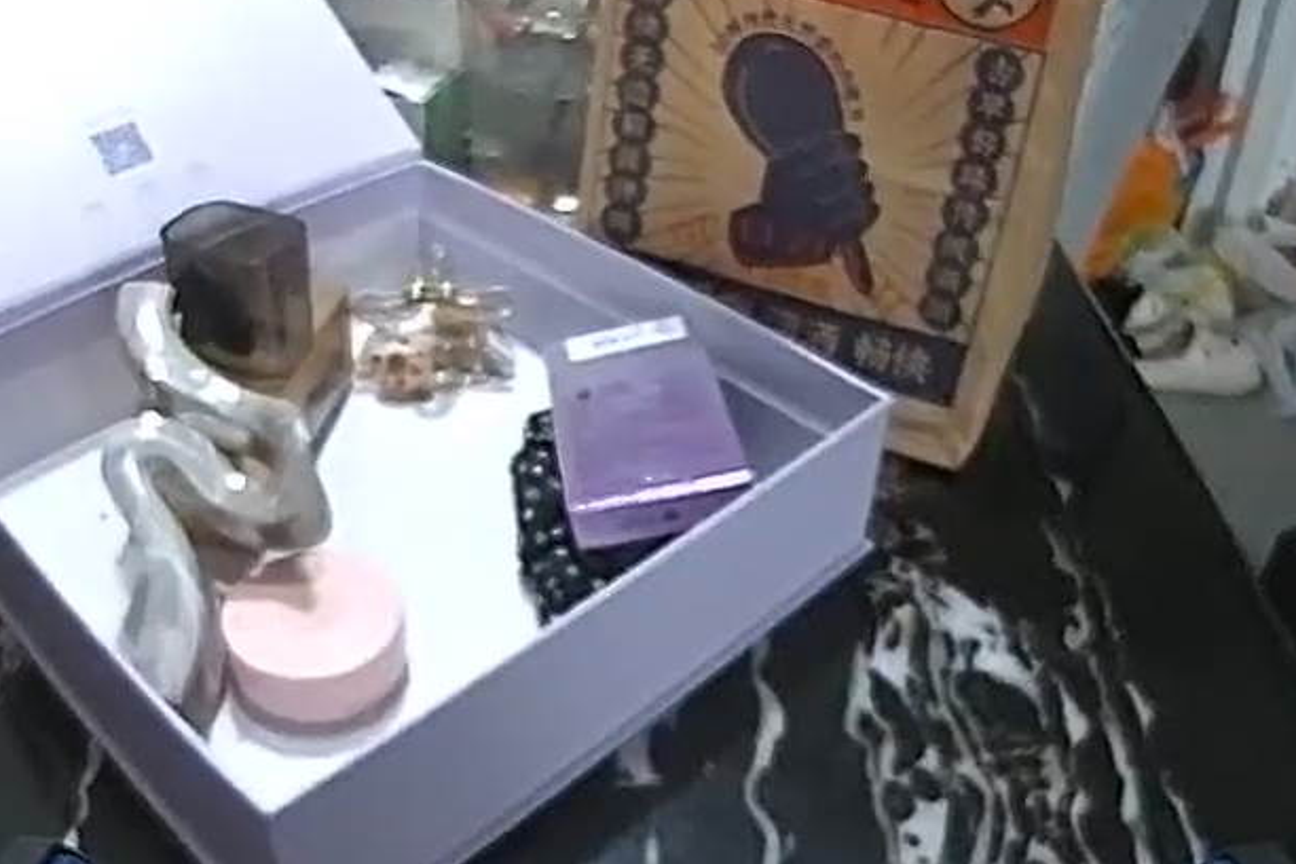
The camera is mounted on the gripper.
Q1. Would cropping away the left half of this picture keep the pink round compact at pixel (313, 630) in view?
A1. No.

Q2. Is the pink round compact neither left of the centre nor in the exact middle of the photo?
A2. No.

